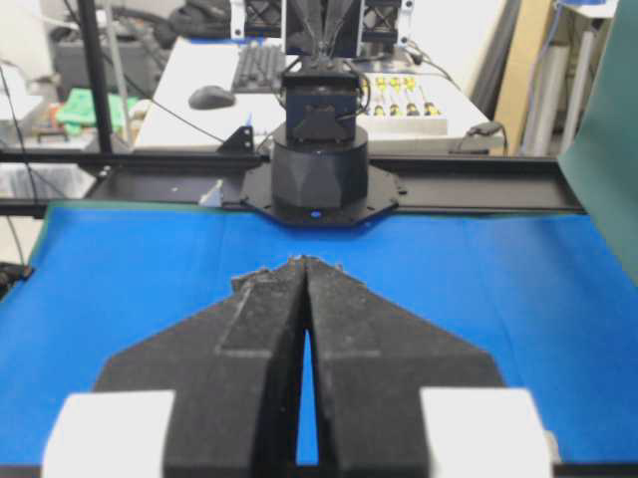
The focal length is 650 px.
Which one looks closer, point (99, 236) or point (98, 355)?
point (98, 355)

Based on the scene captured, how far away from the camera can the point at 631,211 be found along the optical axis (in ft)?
2.467

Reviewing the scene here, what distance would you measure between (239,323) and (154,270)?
24.85 inches

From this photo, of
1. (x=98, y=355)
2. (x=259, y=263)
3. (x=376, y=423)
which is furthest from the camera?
(x=259, y=263)

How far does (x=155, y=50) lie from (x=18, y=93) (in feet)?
2.501

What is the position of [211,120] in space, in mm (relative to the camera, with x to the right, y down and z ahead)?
(-185, -229, 1160)

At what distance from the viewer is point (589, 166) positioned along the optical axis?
2.841ft

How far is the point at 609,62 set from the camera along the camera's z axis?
2.637 feet

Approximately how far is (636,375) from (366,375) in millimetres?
589

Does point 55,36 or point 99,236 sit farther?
point 55,36

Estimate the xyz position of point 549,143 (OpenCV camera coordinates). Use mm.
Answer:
(1099, -490, 3031)

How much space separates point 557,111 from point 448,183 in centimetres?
228.2

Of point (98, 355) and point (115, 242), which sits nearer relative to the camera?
point (98, 355)

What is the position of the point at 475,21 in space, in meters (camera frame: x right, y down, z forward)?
(0.672, -0.955, 2.717)

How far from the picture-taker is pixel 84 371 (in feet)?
1.828

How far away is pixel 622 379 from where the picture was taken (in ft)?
1.885

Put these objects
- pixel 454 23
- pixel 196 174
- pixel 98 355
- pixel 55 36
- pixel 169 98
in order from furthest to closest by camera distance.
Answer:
1. pixel 55 36
2. pixel 454 23
3. pixel 169 98
4. pixel 196 174
5. pixel 98 355

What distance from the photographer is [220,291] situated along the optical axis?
672mm

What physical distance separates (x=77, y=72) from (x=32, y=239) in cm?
274.6

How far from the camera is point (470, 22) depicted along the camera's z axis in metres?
2.712

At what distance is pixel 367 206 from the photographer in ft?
2.699

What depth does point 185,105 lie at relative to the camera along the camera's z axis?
1236mm

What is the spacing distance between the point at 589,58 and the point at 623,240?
2.151 m
